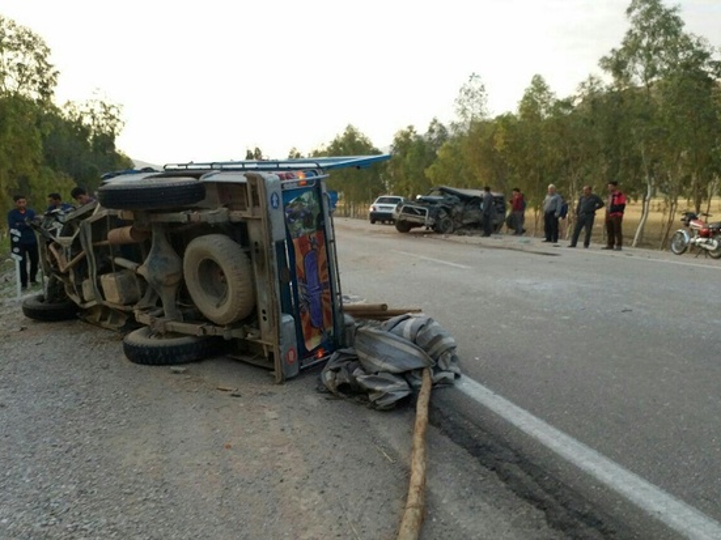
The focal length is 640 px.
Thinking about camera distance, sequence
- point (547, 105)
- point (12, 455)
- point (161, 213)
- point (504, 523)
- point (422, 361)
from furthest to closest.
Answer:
point (547, 105) > point (161, 213) > point (422, 361) > point (12, 455) > point (504, 523)

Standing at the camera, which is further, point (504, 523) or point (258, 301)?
point (258, 301)

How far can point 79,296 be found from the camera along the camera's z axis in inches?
292

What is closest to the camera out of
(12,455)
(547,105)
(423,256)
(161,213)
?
(12,455)

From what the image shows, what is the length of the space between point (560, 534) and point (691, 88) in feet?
81.0

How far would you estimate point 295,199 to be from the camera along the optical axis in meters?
5.05

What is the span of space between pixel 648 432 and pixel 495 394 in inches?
42.5

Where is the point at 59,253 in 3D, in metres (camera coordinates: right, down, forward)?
(-3.60, -0.20, 7.56)

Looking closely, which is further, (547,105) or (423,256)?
(547,105)

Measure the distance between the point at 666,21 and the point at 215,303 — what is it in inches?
1277

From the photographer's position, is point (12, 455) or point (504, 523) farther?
point (12, 455)

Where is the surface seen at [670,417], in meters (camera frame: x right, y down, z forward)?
(1.96, 0.94, 4.05)

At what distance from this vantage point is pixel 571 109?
3303 centimetres

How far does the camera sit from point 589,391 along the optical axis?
4.59 m

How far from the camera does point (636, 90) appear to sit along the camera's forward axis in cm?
3232

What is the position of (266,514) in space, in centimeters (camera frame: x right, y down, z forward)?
(-45, 117, 304)

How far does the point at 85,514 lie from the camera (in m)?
3.09

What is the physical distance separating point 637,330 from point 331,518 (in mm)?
4497

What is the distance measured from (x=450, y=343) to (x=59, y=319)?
17.5 feet

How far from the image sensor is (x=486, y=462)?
11.6ft

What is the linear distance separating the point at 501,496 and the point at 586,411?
1.33 m

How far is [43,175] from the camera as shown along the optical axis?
27.9 metres

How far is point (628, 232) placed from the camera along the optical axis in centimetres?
4230
